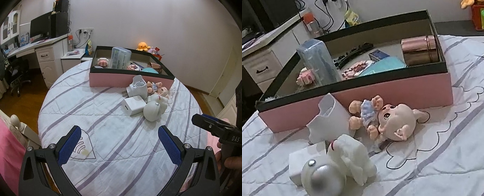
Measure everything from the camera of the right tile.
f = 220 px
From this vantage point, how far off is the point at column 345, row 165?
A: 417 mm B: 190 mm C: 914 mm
B
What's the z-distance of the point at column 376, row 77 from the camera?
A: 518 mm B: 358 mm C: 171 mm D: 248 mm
D
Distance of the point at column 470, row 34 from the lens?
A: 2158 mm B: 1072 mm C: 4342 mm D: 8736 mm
B
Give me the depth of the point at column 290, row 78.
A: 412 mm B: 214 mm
A
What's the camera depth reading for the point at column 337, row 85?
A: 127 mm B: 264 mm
B
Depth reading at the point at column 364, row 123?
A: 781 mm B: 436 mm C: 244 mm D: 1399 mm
C
